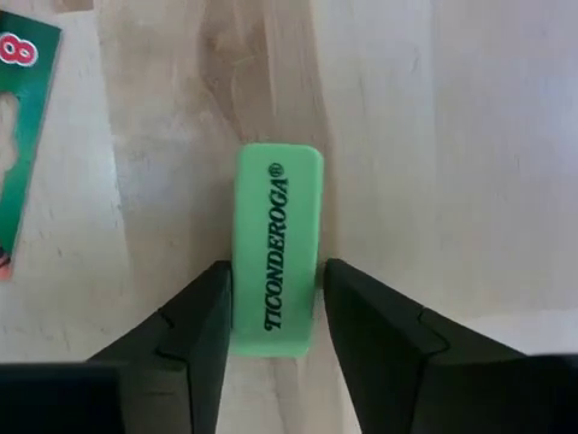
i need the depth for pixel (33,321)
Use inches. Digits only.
4.1
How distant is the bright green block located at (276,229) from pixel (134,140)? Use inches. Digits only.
1.8
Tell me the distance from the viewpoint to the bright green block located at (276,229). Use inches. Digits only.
3.9
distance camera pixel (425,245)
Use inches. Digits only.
4.6
